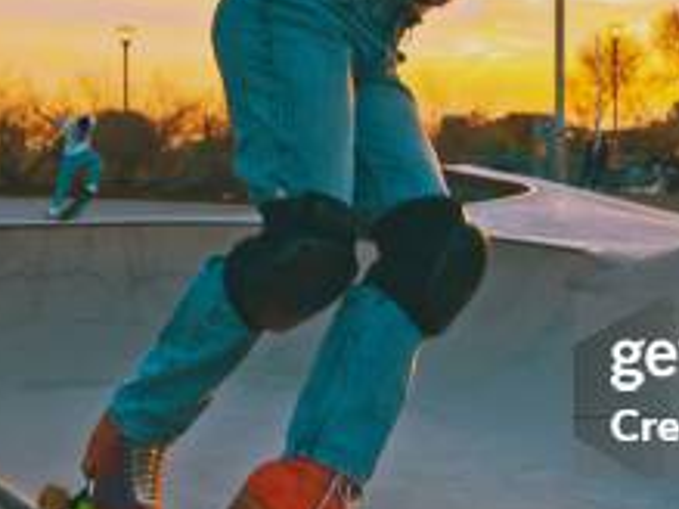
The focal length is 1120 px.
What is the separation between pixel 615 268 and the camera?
760cm

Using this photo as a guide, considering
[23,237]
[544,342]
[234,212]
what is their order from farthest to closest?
[234,212], [23,237], [544,342]

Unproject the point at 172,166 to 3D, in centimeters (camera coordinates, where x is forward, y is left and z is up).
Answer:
(4249, 624, 336)

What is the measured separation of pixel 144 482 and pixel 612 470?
4.33 meters

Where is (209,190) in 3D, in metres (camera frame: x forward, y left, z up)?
(30.88, 3.52, 1.77)

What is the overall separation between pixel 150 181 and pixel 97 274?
92.7 ft

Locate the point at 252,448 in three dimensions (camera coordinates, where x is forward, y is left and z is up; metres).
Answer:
(7.45, 0.55, -1.25)

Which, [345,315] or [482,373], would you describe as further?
[482,373]

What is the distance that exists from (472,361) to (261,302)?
692 centimetres

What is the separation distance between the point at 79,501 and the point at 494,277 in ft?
23.4

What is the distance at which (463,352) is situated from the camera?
9.18m

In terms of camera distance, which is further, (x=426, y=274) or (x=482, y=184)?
(x=482, y=184)

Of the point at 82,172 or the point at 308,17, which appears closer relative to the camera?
the point at 308,17

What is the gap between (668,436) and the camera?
245 inches

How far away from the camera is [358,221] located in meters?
2.27

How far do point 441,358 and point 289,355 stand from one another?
1656mm

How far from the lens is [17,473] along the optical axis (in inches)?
273

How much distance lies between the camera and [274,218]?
2.22 m

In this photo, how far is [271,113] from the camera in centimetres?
222

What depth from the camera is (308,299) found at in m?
2.20

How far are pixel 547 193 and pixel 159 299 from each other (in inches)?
194

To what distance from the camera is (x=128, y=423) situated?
8.03 feet

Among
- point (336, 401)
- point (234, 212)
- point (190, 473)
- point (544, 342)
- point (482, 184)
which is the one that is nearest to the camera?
point (336, 401)
